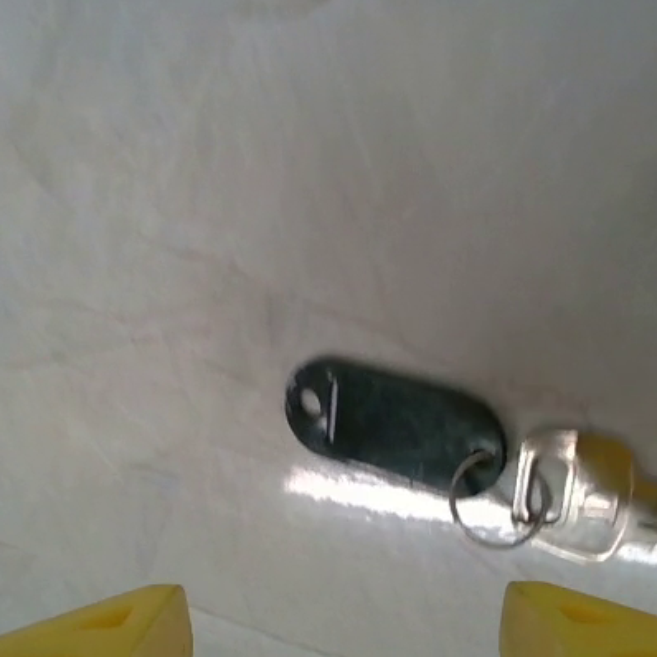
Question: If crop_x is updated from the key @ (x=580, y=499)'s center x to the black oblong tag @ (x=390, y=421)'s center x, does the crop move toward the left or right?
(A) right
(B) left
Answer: (B)

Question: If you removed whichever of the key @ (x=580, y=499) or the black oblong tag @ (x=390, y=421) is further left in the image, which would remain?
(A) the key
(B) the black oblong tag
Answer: (A)

